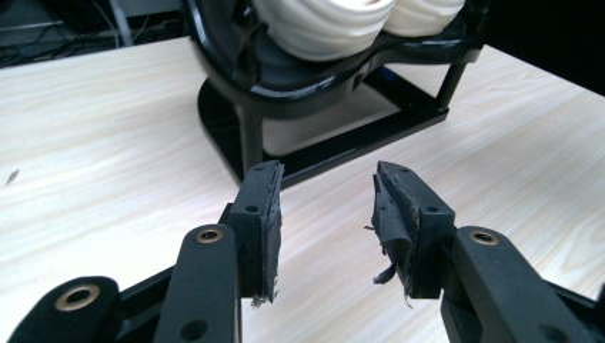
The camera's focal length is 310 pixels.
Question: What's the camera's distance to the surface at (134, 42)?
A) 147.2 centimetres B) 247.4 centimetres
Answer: A

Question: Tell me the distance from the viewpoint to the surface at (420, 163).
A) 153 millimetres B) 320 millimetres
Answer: B

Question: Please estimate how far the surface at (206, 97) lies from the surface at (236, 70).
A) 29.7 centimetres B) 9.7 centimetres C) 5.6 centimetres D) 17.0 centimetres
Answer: D

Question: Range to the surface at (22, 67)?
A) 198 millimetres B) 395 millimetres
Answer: B

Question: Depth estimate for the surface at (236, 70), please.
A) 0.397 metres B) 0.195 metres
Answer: B

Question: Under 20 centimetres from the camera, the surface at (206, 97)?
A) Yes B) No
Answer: B

